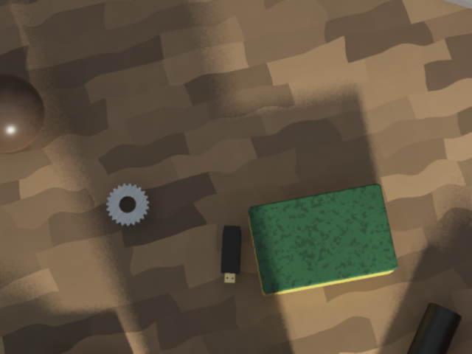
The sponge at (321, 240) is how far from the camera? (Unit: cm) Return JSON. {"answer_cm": 70.7}
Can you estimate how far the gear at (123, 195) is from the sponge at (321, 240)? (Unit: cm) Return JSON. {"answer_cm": 14.7}
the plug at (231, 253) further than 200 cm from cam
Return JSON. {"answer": false}
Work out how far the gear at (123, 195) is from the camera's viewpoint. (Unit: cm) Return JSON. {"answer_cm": 73.8}
